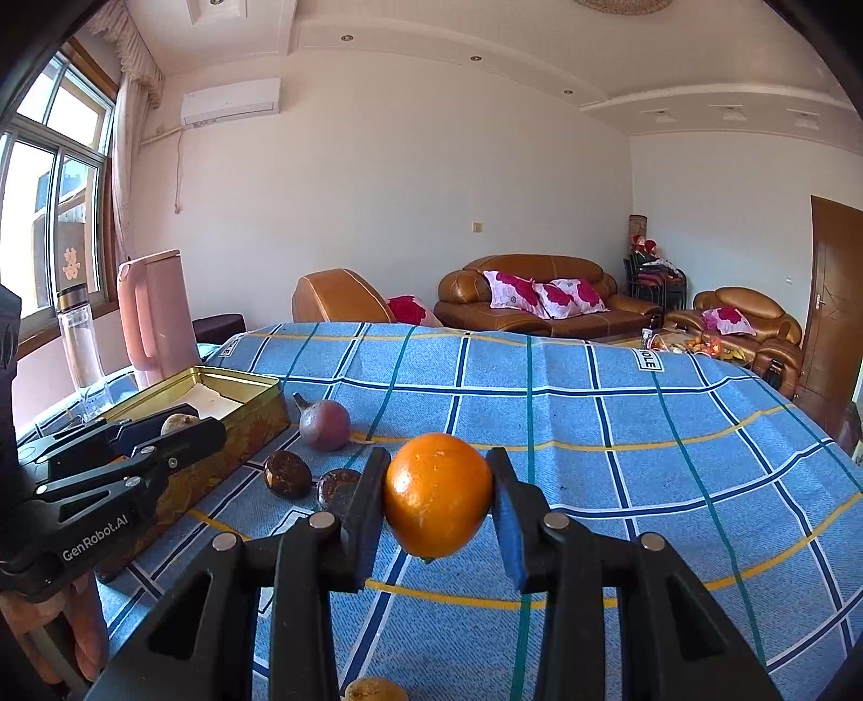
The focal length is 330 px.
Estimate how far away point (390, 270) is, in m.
2.612
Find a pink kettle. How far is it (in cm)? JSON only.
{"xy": [163, 305], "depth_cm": 38.3}
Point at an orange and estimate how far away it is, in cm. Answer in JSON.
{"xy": [438, 480], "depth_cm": 9.2}
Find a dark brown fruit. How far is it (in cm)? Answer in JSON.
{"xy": [286, 473], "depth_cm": 22.9}
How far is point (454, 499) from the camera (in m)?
0.090
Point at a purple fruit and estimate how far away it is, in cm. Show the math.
Location: (324, 422)
Opposite edges: (321, 400), (321, 451)
Span in the image = 451 - 400 = 51 px
Actual span: about 4.6 cm
Depth = focal length * actual span / span in the image = 330 * 4.6 / 51 = 29.8 cm
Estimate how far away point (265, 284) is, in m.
2.236
